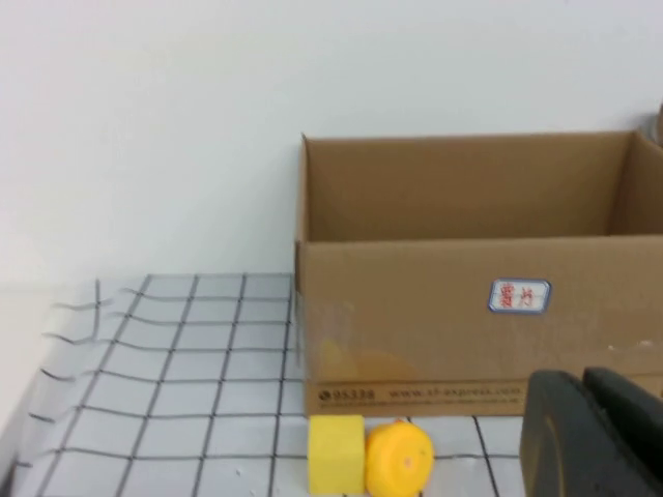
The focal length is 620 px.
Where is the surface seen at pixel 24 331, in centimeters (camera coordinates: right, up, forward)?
(-27.7, -6.9, 57.7)

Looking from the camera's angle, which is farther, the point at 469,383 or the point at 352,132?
the point at 352,132

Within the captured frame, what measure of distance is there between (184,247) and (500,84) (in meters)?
0.342

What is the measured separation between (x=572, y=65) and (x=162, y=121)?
1.208 feet

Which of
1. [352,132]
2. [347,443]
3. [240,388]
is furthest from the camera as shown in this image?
[352,132]

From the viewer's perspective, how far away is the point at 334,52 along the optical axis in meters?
0.547

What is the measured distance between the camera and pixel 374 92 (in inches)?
22.23

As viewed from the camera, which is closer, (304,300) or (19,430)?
(304,300)

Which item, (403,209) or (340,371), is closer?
(340,371)

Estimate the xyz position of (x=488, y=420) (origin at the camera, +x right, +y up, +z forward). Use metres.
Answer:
(0.118, -0.121, 0.463)

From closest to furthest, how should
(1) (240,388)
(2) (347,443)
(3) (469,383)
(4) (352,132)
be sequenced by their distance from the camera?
1. (2) (347,443)
2. (3) (469,383)
3. (1) (240,388)
4. (4) (352,132)

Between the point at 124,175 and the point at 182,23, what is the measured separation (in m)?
0.154

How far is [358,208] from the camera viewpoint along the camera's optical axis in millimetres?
604

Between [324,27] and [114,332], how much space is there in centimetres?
32.8

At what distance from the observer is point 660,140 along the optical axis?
0.552 meters

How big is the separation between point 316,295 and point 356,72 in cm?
24.8

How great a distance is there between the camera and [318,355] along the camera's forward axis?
0.426 metres

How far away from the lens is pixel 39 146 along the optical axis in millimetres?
582

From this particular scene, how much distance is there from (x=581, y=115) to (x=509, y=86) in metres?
0.074

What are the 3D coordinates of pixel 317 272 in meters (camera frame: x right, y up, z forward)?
(-0.007, -0.010, 0.390)

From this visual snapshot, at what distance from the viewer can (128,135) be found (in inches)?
22.76

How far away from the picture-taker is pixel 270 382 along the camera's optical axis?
1.665 ft

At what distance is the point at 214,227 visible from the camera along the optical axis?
62.7cm
